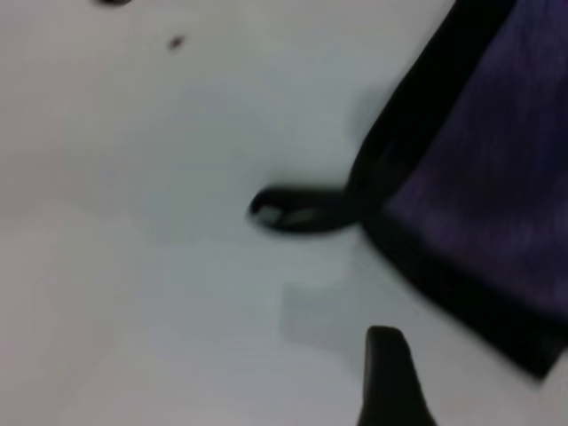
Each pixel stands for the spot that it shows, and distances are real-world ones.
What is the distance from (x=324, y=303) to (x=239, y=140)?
0.074 m

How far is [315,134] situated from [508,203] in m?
0.075

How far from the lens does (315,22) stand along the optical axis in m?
0.210

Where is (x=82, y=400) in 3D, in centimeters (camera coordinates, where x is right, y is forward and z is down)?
(-8.5, 23.5, 7.9)

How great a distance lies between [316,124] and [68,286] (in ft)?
0.409

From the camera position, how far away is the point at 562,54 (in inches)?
7.22

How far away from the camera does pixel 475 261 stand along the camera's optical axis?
0.645 feet

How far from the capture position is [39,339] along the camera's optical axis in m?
0.235

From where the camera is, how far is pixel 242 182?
0.715ft

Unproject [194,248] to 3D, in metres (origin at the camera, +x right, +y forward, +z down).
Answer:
(-0.035, 0.223, 0.013)

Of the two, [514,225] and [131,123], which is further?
[131,123]

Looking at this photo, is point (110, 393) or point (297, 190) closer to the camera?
point (297, 190)

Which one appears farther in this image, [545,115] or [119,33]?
[119,33]

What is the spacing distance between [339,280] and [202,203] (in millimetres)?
64

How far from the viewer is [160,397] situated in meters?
0.230

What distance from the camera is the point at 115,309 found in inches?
9.03

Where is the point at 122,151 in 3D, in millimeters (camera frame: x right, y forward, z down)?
(-65, 224, -27)

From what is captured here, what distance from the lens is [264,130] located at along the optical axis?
0.706 feet

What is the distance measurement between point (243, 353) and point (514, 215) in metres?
0.118

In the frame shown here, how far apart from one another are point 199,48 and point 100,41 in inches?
1.62

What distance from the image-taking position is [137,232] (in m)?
0.225
